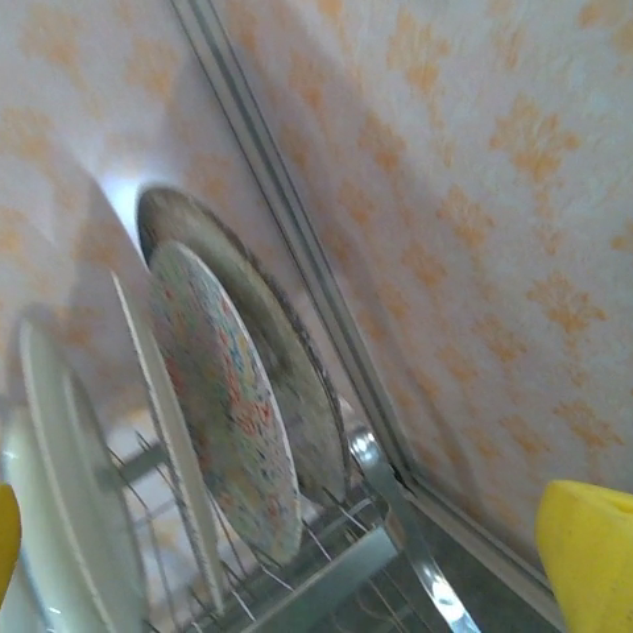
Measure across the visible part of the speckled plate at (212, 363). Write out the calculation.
True size ~ 22.7 cm
Opposite edges: (173, 243), (280, 562)
Apparent size = sqrt((280 - 173)**2 + (562 - 243)**2) = 336 px
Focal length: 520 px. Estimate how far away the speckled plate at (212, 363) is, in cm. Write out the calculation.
Depth = focal length * true size / apparent size = 520 * 22.7 / 336 = 35.1 cm
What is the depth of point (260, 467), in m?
0.35
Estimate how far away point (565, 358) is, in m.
0.39
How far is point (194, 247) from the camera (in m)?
0.35
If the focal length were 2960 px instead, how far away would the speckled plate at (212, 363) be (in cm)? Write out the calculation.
Depth = focal length * true size / apparent size = 2960 * 22.7 / 336 = 200.0 cm
